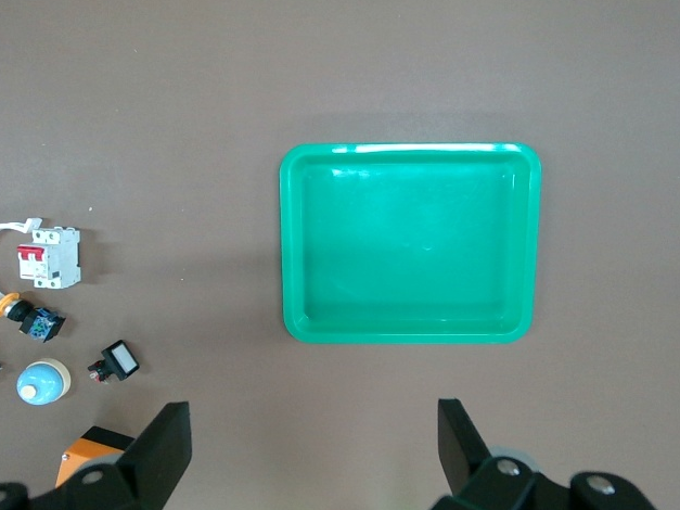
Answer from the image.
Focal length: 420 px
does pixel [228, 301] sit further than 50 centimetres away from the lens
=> yes
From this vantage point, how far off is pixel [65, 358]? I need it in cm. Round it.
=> Around 62 centimetres.
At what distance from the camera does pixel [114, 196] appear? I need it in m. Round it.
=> It's roughly 0.58 metres from the lens.
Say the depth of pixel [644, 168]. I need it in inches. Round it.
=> Roughly 21 inches from the viewpoint.
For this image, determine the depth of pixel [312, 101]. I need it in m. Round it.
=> 0.54 metres.
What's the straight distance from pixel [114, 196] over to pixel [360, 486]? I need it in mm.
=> ~551 millimetres
